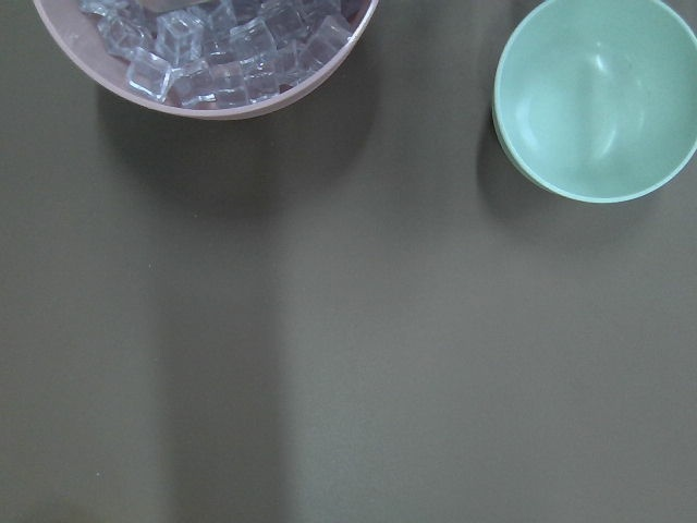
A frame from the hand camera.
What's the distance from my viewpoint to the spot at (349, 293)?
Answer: 36.5 cm.
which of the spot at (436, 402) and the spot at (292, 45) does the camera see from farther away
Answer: The spot at (436, 402).
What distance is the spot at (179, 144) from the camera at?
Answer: 36.2 cm.
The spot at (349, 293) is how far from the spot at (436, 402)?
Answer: 10.2 cm.
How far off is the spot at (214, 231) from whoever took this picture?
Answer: 36.4 cm.
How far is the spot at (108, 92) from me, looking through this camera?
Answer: 36.1 cm.
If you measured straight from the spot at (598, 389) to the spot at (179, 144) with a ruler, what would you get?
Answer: 35.2 cm.
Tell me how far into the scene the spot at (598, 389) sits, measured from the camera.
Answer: 36.8 cm.
